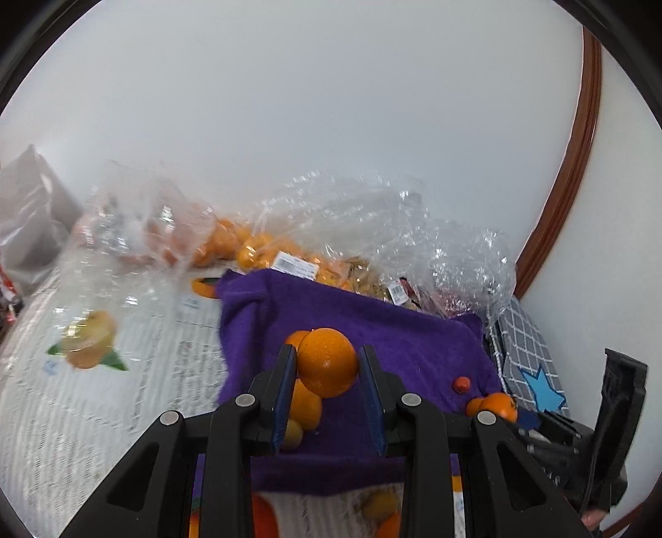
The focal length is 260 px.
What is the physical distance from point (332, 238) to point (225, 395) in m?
0.28

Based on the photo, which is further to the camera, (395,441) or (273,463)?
(273,463)

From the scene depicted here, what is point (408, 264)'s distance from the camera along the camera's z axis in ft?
1.29

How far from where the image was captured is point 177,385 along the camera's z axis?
16.0 centimetres

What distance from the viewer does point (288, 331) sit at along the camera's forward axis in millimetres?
261

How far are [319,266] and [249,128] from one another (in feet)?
0.76

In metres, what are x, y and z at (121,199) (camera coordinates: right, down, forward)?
(-0.230, -0.082, 0.203)

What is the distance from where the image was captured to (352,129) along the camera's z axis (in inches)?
14.16

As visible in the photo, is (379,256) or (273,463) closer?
(273,463)

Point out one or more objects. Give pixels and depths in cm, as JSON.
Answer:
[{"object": "orange", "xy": [327, 362], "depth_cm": 10.8}, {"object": "purple towel", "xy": [393, 331], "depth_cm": 32.8}]

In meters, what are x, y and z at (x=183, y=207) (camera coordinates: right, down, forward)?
(-0.170, -0.074, 0.256)

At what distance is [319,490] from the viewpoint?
127 millimetres

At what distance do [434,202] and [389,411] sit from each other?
467 millimetres

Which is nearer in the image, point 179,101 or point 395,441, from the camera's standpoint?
point 395,441

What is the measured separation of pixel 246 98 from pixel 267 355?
348 millimetres

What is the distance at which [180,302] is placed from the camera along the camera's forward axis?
0.767 feet

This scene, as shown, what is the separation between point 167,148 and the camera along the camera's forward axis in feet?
0.99

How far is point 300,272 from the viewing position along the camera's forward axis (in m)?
0.33
